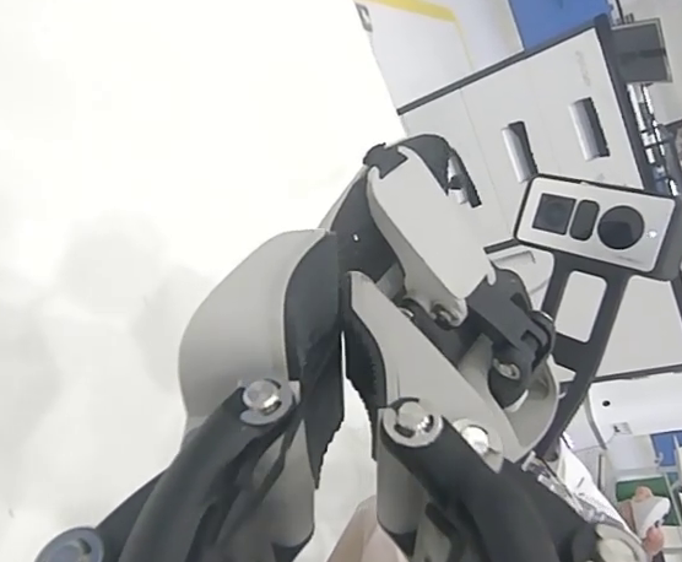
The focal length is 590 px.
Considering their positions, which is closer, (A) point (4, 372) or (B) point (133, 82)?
(A) point (4, 372)

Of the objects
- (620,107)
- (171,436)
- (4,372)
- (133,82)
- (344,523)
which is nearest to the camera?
(4,372)

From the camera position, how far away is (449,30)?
290.1cm

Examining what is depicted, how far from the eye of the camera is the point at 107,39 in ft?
0.931

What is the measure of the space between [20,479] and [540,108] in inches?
41.37

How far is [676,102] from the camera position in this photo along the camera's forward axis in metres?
4.174

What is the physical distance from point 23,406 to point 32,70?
0.145 m

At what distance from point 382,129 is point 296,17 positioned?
0.453 feet

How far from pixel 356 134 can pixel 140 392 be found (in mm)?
336

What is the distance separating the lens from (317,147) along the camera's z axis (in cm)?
44.4

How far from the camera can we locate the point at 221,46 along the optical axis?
1.215ft

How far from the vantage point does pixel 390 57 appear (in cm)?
218.9

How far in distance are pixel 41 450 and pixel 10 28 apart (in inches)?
7.03

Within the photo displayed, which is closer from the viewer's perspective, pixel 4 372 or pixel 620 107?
pixel 4 372

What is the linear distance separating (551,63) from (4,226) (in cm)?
102.1

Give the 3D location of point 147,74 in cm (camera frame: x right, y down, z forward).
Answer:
(-10.6, -11.4, 30.3)

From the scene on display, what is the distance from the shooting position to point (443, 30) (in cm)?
280.1

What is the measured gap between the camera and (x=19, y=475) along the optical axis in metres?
0.198

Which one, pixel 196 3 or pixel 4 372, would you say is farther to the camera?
pixel 196 3

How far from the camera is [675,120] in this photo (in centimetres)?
420.7

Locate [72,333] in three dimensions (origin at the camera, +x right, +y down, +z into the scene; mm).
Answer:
(-111, 22, 230)

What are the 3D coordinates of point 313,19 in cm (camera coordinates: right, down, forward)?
(-2.5, -23.5, 49.6)

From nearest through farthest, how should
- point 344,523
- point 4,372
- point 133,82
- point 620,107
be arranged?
point 4,372, point 133,82, point 344,523, point 620,107
